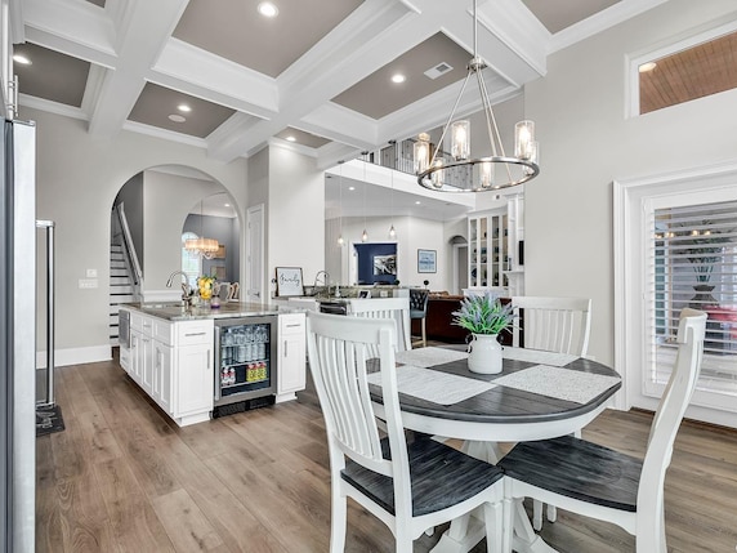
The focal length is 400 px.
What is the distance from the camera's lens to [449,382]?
5.63 ft

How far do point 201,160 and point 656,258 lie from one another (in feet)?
19.9

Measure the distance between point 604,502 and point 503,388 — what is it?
0.48m

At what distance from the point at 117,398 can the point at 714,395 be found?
5146mm

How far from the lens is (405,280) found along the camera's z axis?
38.3 ft

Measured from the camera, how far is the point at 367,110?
5180 mm

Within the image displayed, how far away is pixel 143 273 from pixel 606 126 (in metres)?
7.70

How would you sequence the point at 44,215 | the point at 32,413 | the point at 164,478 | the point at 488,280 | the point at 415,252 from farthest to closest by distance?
the point at 415,252 → the point at 488,280 → the point at 44,215 → the point at 164,478 → the point at 32,413

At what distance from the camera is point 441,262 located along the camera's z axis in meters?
12.4

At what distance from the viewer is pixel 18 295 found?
1172mm

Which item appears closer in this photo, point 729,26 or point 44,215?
point 729,26

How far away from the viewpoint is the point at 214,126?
5640mm

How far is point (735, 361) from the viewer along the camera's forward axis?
3.08 m

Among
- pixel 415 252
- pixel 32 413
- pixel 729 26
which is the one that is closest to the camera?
pixel 32 413

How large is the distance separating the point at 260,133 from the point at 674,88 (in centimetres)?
432

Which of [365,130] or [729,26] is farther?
[365,130]

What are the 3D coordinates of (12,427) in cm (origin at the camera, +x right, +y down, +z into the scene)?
(-106, 45, 118)

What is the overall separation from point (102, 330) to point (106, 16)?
3.93 metres

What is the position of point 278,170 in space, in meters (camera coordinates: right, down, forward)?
(-1.43, -1.69, 6.38)

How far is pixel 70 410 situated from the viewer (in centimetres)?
349

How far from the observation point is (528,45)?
3.66m

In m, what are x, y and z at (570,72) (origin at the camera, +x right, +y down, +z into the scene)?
(1.90, -1.92, 3.81)
